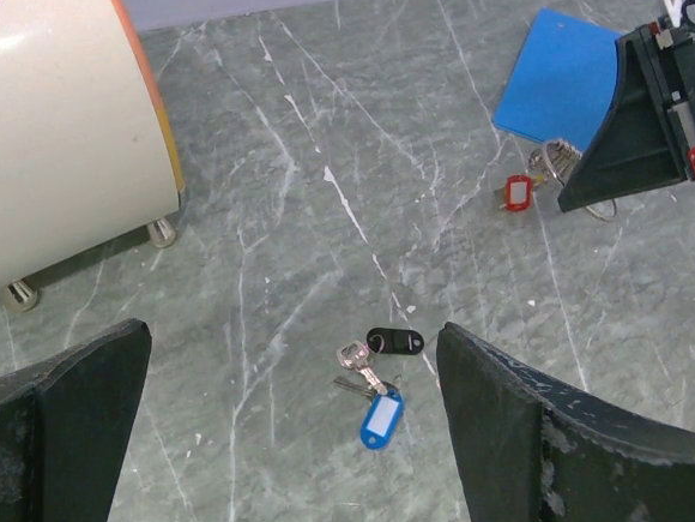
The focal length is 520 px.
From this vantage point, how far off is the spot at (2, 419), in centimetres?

7.7 cm

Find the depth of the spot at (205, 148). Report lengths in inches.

20.7 in

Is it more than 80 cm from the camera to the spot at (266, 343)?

No

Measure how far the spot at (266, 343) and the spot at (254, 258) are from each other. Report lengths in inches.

3.3 in

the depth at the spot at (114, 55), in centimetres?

27.9 cm

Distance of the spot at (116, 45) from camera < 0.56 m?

Yes

